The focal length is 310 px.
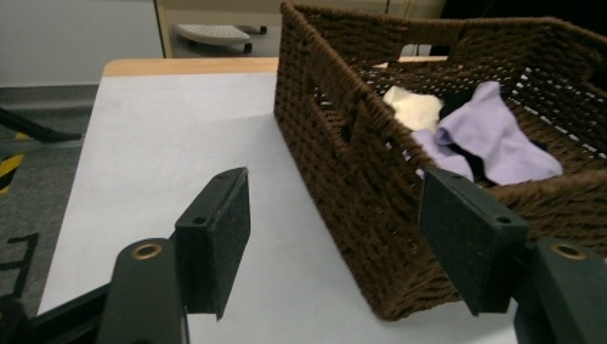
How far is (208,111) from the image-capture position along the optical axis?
1.189 feet

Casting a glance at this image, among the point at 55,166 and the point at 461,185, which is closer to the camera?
the point at 461,185

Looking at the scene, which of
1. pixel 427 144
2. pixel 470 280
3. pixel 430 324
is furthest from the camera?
pixel 427 144

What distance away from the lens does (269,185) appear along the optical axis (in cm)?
28.6

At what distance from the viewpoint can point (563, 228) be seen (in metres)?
0.188

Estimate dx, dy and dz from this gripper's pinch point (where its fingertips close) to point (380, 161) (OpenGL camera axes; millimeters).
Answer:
(34, 14, -64)

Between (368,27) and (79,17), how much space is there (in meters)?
1.361

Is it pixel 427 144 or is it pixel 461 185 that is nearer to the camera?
pixel 461 185

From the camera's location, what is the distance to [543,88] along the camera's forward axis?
43.1 centimetres

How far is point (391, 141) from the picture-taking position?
16.5cm

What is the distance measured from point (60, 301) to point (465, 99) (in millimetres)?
419

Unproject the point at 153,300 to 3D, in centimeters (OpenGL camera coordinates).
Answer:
(-2.6, -2.3, -5.4)

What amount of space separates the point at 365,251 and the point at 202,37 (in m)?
1.924

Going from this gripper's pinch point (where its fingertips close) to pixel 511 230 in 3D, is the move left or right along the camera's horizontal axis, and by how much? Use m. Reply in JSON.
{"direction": "right", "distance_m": 0.036}

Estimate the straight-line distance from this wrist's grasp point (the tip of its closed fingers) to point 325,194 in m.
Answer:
0.140

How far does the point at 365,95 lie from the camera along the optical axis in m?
0.184

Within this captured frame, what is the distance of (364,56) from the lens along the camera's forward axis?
0.357 metres

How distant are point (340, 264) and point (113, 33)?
146.5 cm

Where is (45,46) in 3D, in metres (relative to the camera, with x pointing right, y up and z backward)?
(-1.041, 0.505, -1.240)

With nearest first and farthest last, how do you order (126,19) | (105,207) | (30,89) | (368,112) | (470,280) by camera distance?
(470,280)
(368,112)
(105,207)
(126,19)
(30,89)

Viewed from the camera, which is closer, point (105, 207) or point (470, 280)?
point (470, 280)

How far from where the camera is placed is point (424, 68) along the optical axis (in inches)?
15.49

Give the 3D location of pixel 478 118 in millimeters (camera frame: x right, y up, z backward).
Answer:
(184, 57, -325)

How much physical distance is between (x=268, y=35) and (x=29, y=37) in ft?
4.374

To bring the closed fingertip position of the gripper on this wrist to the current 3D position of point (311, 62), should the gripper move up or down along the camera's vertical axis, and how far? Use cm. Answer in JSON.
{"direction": "up", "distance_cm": 9.5}

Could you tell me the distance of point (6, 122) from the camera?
1117 mm

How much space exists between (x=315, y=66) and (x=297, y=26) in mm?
50
